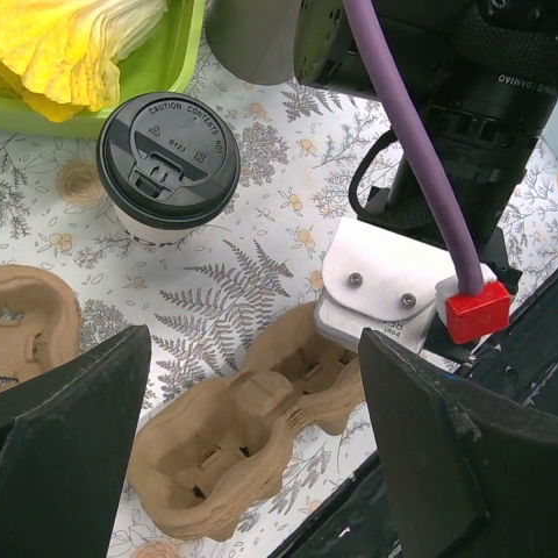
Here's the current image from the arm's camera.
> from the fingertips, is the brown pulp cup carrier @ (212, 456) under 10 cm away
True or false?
False
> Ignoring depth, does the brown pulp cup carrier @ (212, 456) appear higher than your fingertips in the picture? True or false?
False
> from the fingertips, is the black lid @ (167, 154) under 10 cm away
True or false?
False
